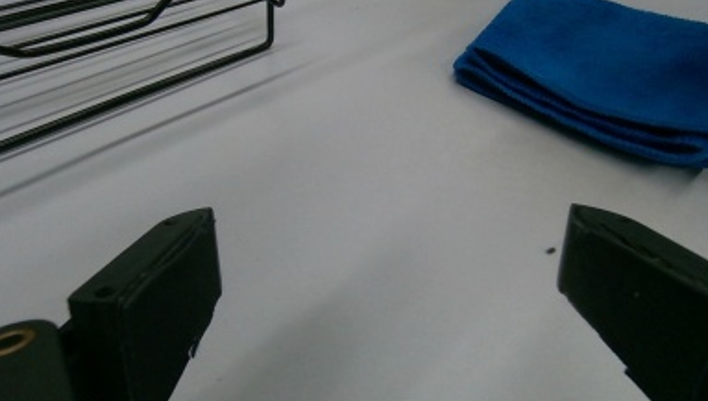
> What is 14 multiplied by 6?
84
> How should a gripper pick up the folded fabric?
Pinch it gently across its folded layers so that it stays folded as it is lifted.
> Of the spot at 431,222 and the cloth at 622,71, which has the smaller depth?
spot at 431,222
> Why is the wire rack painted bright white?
It isn't white; it's black.
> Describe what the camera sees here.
Two dark gripper fingers reach in from the lower left and lower right over a pale, smooth surface. A folded blue cloth lies at the upper right, and part of a black wire rack shows at the upper left. There is also a small dark speck on the surface near the right finger.
